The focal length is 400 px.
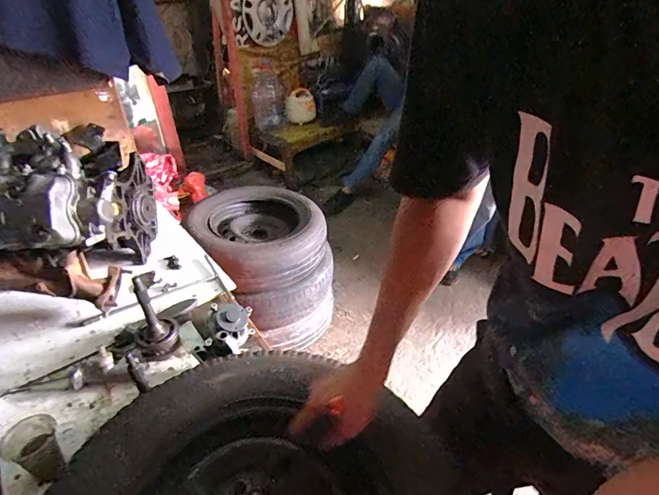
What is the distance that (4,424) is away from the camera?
698 mm

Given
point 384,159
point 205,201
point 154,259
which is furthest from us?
point 384,159

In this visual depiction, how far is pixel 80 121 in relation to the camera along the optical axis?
1106mm

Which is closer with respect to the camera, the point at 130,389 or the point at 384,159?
the point at 130,389

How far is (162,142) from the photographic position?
8.365 ft

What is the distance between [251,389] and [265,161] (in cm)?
238.4

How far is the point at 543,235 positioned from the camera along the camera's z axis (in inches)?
10.25

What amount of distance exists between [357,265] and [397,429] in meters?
1.565

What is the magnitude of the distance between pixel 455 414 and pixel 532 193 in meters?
0.405

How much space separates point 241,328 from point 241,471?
324mm

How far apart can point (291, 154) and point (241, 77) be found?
2.046ft

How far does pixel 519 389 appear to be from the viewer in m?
0.374

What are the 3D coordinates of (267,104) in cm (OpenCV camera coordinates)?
(-40.5, -94.0, 263.1)

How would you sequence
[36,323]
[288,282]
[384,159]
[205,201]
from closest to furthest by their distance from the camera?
[36,323], [288,282], [205,201], [384,159]

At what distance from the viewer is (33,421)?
602 millimetres

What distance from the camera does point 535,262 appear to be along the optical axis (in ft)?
0.904

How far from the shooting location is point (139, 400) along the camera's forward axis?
579 mm

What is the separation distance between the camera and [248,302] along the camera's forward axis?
142.3 cm

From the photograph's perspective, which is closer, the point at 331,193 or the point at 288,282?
the point at 288,282

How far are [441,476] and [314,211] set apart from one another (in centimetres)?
108.6

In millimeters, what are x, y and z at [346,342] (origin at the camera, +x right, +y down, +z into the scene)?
(70, 393, 1659)

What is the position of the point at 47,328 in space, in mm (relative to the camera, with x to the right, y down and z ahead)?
(-619, 177, 881)

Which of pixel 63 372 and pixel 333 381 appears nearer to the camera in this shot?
pixel 333 381
